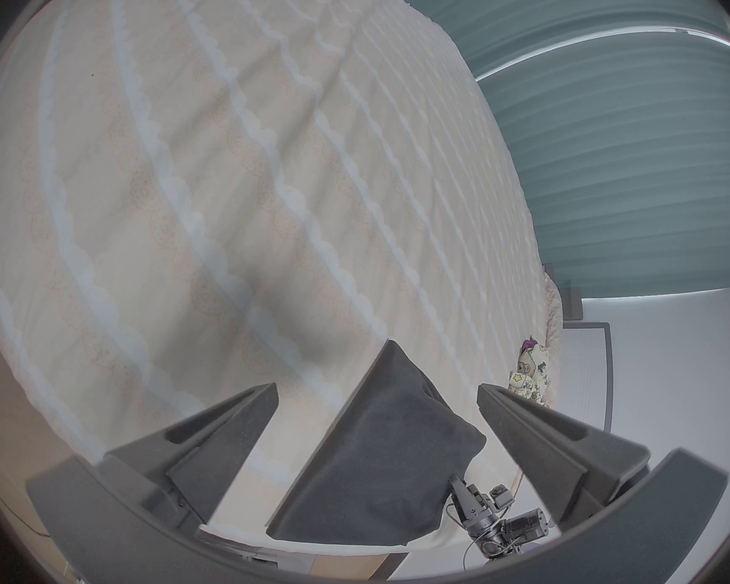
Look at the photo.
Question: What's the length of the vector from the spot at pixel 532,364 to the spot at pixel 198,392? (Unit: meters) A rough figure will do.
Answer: 0.79

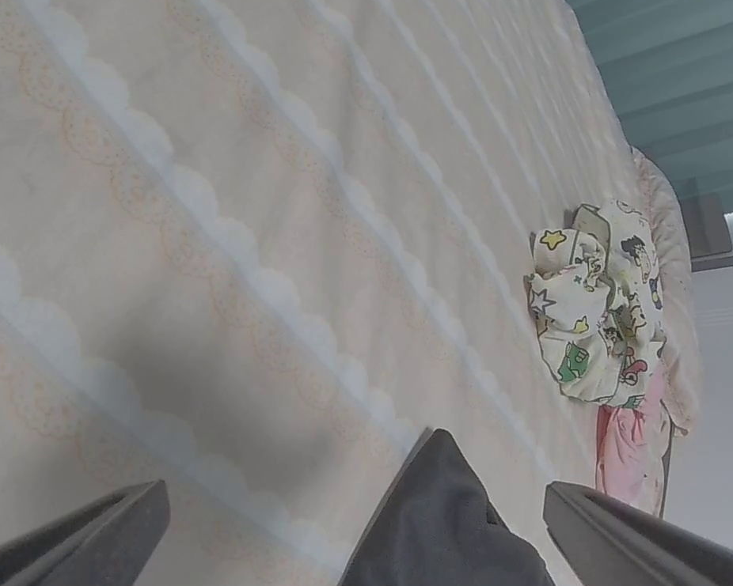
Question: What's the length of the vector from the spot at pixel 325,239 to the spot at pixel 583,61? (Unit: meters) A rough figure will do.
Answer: 0.95

